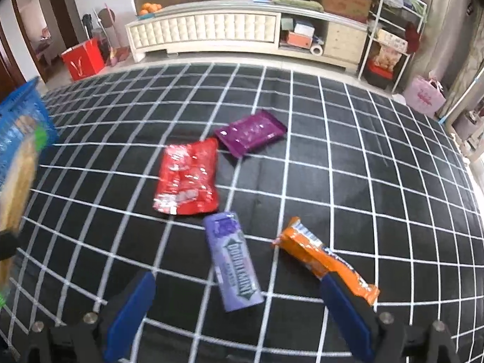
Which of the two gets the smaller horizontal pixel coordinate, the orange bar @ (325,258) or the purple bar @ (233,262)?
The purple bar.
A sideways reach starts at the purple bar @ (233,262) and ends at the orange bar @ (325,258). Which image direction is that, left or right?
Right.
